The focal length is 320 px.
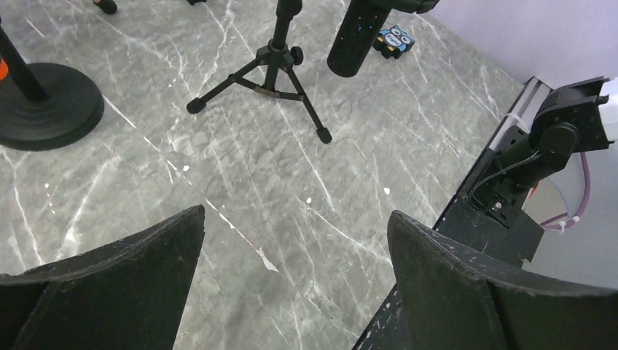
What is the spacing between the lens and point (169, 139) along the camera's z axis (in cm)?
35.9

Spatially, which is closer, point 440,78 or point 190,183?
point 190,183

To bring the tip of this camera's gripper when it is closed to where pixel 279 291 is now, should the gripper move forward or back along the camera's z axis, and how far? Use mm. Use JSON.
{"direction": "forward", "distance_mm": 163}

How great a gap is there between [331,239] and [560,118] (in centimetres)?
30.1

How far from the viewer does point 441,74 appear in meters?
0.558

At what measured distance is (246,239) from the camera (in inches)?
12.94

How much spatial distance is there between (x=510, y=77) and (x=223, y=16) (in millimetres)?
549

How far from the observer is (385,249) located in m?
0.364

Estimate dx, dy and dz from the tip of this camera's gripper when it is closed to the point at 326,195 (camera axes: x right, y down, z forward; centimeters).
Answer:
(2.8, 0.5, 22.9)

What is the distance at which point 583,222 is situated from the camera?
468 millimetres

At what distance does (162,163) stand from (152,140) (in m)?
0.033

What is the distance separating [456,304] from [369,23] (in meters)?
0.279

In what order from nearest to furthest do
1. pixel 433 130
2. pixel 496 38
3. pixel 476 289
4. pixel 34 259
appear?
pixel 476 289 → pixel 34 259 → pixel 433 130 → pixel 496 38

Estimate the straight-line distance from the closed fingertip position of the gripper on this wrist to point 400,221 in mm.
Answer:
48

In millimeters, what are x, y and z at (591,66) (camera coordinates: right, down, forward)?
(520, -202, 571)

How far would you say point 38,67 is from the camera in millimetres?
343

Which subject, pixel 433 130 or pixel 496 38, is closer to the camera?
pixel 433 130

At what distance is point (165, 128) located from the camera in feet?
1.196

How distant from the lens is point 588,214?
47.9 centimetres

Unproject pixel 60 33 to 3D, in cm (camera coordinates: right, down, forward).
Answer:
(-31.1, -18.0, 38.9)

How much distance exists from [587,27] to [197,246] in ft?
2.402

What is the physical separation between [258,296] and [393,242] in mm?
207

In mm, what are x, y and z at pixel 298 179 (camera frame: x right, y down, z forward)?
(-12, 3, 379)

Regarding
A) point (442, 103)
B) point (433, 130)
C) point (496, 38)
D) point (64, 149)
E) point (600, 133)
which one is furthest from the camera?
point (496, 38)

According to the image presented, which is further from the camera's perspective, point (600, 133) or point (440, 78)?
point (440, 78)

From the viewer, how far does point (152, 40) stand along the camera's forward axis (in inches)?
16.63

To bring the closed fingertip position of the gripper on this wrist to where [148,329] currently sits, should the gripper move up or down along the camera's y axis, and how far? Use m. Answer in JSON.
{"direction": "down", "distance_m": 0.030}
